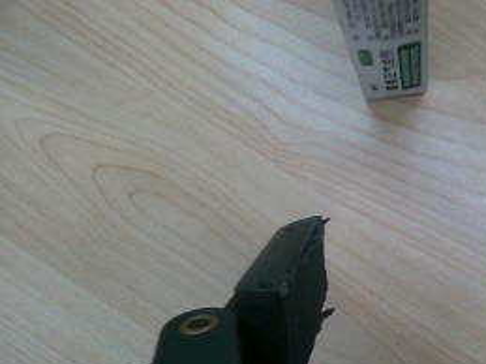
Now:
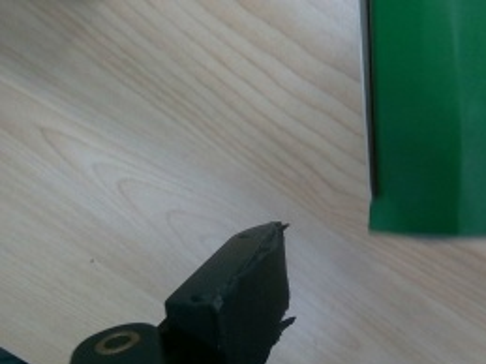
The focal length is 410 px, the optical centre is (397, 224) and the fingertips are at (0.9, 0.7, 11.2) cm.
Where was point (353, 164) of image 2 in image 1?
[309, 97]
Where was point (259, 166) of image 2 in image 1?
[205, 106]
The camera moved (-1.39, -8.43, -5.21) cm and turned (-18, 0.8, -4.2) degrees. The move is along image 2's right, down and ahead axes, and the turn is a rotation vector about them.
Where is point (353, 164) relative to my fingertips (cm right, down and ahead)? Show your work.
Same point in image 1: (309, 97)
Lens distortion: small
Without the rotation = (309, 97) rotated by (18, -0.8, 4.2) degrees = (304, -74)
Shift in y = -74 − 164 = -238 px
Pixels from centre = -74 − 224 = -298 px
Depth = (focal length × move down − pixels from centre × move ahead) / shift = (410 × (-8.43) − (-298) × (-5.21)) / (-238) = (-3456.3 − 1552.58) / (-238) = -5008.88 / (-238) = 21.0 cm
Right of the camera = (x − centre x) × depth / focal length = (353 − 397) × 21.0 / 410 = -2.3 cm
Down from the camera = (y − centre y) × depth / focal length = (164 − 224) × 21.0 / 410 = -3.1 cm
From the fingertips = (right, down, depth) − fingertips = (-2.3, -3.1, 21.0) − (0.9, 0.7, 11.2) = (-3.2, -3.8, 9.8) cm
Between the fingers? no
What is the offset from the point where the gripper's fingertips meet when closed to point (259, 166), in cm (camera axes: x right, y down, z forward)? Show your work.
Same point in image 1: (205, 106)
Lens distortion: small
Without the rotation = (205, 106) rotated by (18, -0.8, 4.2) degrees = (181, -72)
Shift in y = -72 − 166 = -238 px
Pixels from centre = -72 − 224 = -296 px
Depth = (focal length × move down − pixels from centre × move ahead) / shift = (410 × (-8.43) − (-296) × (-5.21)) / (-238) = (-3456.3 − 1542.16) / (-238) = -4998.46 / (-238) = 21.0 cm
Right of the camera = (x − centre x) × depth / focal length = (259 − 397) × 21.0 / 410 = -7.1 cm
Down from the camera = (y − centre y) × depth / focal length = (166 − 224) × 21.0 / 410 = -3.0 cm
From the fingertips = (right, down, depth) − fingertips = (-7.1, -3.0, 21.0) − (0.9, 0.7, 11.2) = (-8.0, -3.7, 9.8) cm
Between the fingers? no
